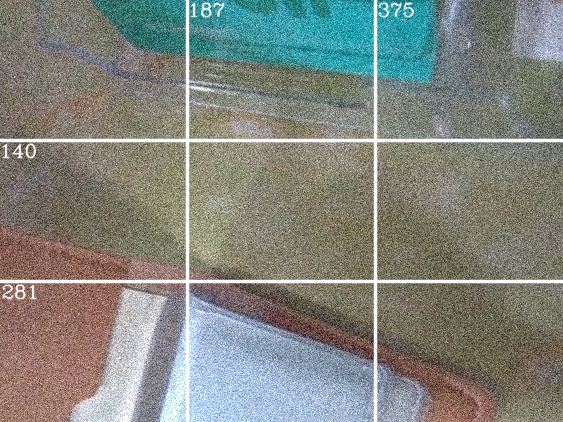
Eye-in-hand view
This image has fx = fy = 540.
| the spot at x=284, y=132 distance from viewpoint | 143 mm. |
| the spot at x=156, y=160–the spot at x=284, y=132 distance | 41 mm. |
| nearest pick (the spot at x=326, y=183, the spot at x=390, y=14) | The spot at x=390, y=14. |
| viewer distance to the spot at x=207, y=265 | 152 mm. |
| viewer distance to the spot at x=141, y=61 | 160 mm. |
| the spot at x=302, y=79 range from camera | 140 mm. |
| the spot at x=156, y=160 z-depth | 158 mm. |
